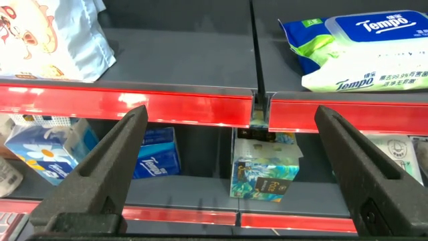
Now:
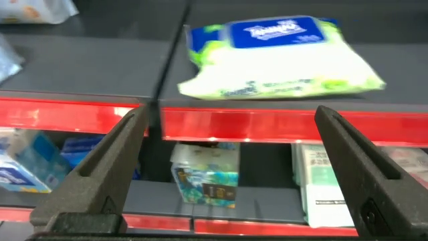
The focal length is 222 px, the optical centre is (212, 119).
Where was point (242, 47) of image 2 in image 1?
[360, 41]
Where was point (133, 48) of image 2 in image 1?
[219, 41]
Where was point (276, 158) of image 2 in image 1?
[314, 153]
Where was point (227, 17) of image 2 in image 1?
[299, 11]
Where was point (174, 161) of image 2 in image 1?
[235, 154]
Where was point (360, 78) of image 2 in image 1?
out of view
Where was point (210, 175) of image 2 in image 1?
[270, 169]
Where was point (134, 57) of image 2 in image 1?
[225, 51]
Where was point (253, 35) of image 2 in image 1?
[369, 30]
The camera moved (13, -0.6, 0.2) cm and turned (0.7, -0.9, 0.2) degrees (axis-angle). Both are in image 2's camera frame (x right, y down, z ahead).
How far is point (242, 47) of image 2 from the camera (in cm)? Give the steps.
In image 1: (360, 41)
Lens distortion: small
Without the rotation = (360, 41) rotated by (-0.7, 0.9, -0.2) degrees = (364, 43)
Parallax in x = 364 − 242 = 122 px
Pixels from centre = 364 − 212 = 152 px
Depth = (focal length × move right − pixels from centre × move ahead) ÷ parallax = (222 × 13 − 152 × 0.2) ÷ 122 = (2886 − 30.4) ÷ 122 = 2855.6 ÷ 122 = 23.4 cm
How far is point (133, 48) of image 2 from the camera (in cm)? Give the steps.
In image 1: (219, 41)
Lens distortion: small
Without the rotation = (219, 41) rotated by (-0.7, 0.9, -0.2) degrees = (222, 44)
Parallax in x = 222 − 133 = 89 px
Pixels from centre = 222 − 212 = 10 px
Depth = (focal length × move right − pixels from centre × move ahead) ÷ parallax = (222 × 13 − 10 × 0.2) ÷ 89 = (2886 − 2) ÷ 89 = 2884 ÷ 89 = 32.4 cm
